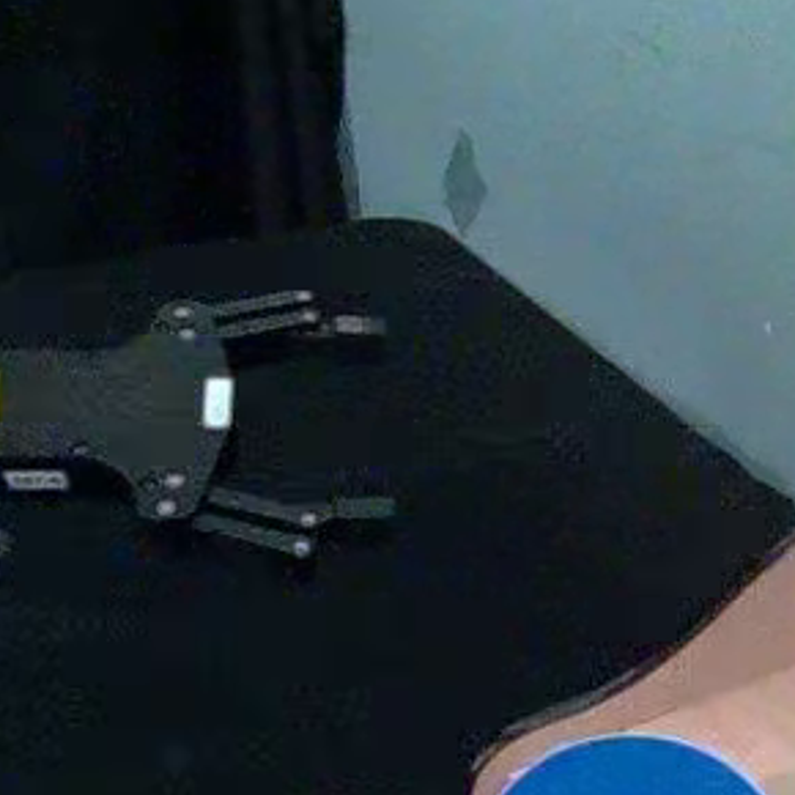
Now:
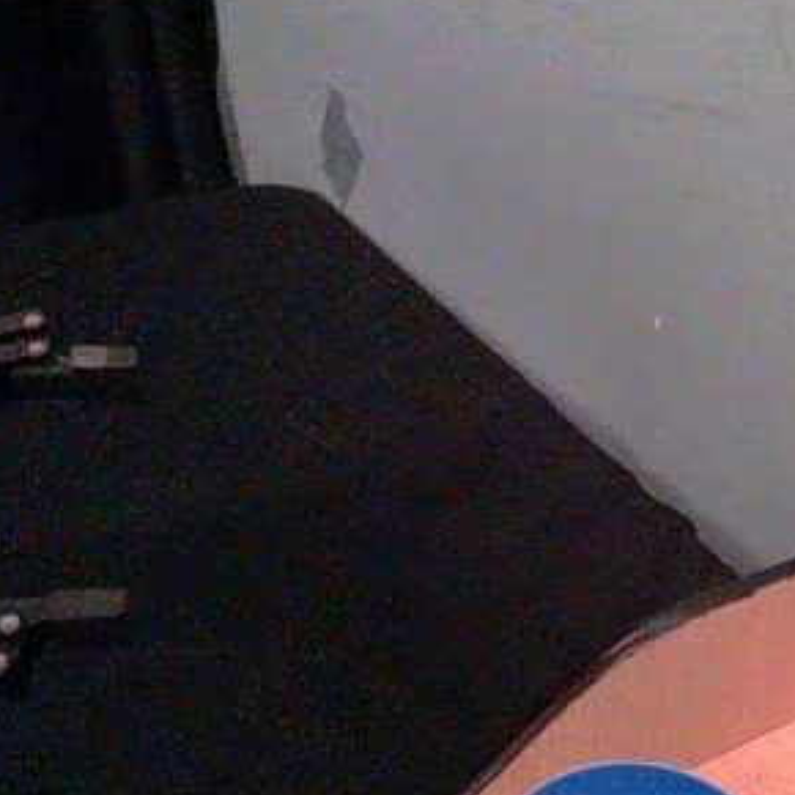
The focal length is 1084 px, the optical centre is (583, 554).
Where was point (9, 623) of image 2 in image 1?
[308, 520]
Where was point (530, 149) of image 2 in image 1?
[653, 181]
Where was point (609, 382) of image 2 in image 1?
[718, 381]
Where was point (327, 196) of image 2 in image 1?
[446, 227]
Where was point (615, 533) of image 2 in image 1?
[727, 508]
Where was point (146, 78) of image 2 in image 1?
[279, 123]
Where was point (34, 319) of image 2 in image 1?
[304, 295]
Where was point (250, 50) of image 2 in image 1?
[376, 99]
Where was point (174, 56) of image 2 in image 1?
[305, 104]
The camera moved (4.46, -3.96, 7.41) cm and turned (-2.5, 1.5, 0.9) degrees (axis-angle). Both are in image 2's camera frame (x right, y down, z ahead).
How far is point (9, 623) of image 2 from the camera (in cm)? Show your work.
In image 1: (308, 520)
Lens distortion: small
Without the rotation = (308, 520) rotated by (2.5, -1.5, -0.9) degrees = (276, 477)
Parallax in x = 276 - 9 = 267 px
Pixels from centre = 276 - 583 = -307 px
Depth = (focal length × move right - pixels from centre × move ahead) / parallax = (1084 × 4.46 - (-307) × 7.41) / 267 = (4834.64 - (-2274.87)) / 267 = 7109.51 / 267 = 26.6 cm
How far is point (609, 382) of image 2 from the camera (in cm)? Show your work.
In image 1: (718, 381)
Lens distortion: small
Without the rotation = (718, 381) rotated by (2.5, -1.5, -0.9) degrees = (687, 331)
Parallax in x = 687 - 609 = 78 px
Pixels from centre = 687 - 583 = 104 px
Depth = (focal length × move right - pixels from centre × move ahead) / parallax = (1084 × 4.46 - 104 × 7.41) / 78 = (4834.64 - 770.64) / 78 = 4064 / 78 = 52.1 cm
